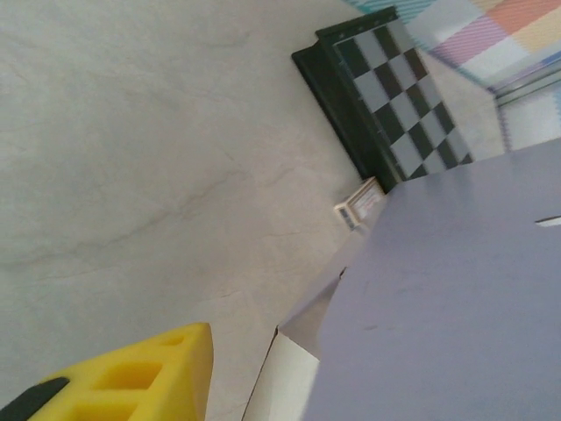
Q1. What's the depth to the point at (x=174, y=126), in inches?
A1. 10.7 in.

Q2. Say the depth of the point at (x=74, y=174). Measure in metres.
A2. 0.224 m.

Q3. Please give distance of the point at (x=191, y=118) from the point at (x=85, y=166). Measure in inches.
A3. 3.6 in.

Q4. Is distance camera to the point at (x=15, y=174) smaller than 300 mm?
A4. Yes.

